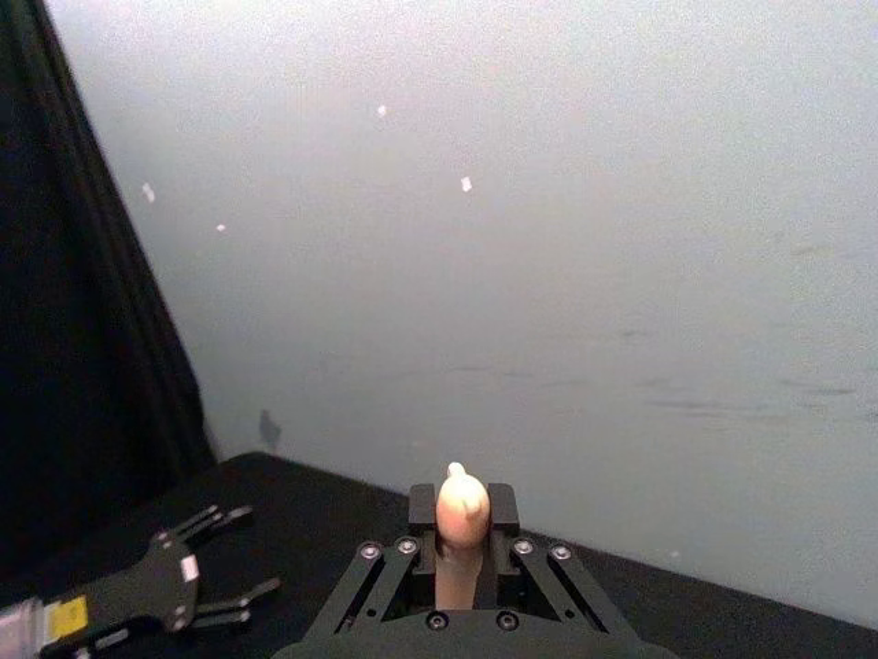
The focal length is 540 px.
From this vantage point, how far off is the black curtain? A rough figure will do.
Depth: 92 cm.
